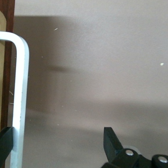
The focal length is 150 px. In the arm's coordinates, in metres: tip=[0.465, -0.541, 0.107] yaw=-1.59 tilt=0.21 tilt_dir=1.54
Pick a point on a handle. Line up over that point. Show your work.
Handle: pixel (20, 97)
Where the gripper would land: (76, 103)
Error right in the image ≈ -0.030 m
Error up in the image ≈ 0.043 m
Image right, in the arm's axes = (cos(yaw), sin(yaw)) = (cos(-1.59), sin(-1.59)) = (-0.019, -1.000)
Image up, in the arm's axes = (-sin(yaw), cos(yaw)) = (1.000, -0.019)
Move = error right × image right + error up × image up = -0.030 × (-0.019, -1.000) + 0.043 × (1.000, -0.019) = (0.044, 0.029) m
Goal = tip + move = (0.465, -0.541) + (0.044, 0.029) = (0.509, -0.512) m
Length of the move = √(0.044² + 0.029²) = 0.053 m
Lined up already (within 0.02 m)? 0.053 ≥ 0.02, so no
